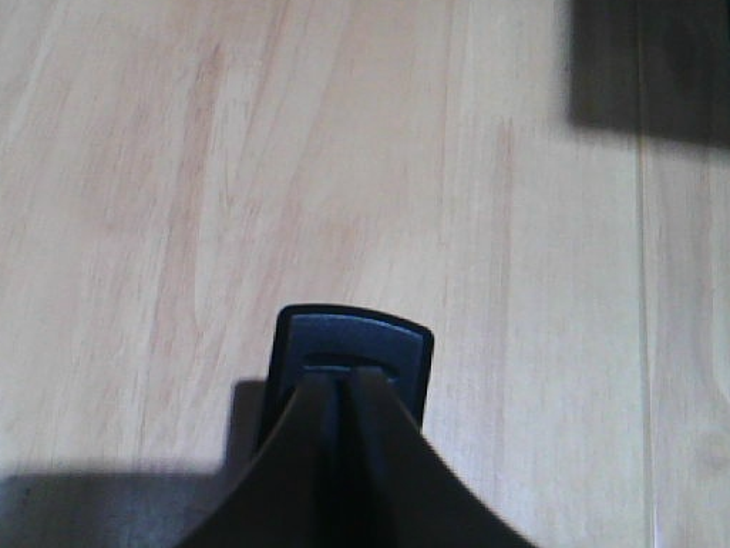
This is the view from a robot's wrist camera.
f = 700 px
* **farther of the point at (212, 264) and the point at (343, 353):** the point at (212, 264)
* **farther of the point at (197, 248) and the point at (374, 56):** the point at (374, 56)
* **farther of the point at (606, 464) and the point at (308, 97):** the point at (308, 97)
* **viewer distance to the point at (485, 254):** 9.6 inches
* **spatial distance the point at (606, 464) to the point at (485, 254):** 3.0 inches
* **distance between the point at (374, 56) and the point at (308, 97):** 1.3 inches
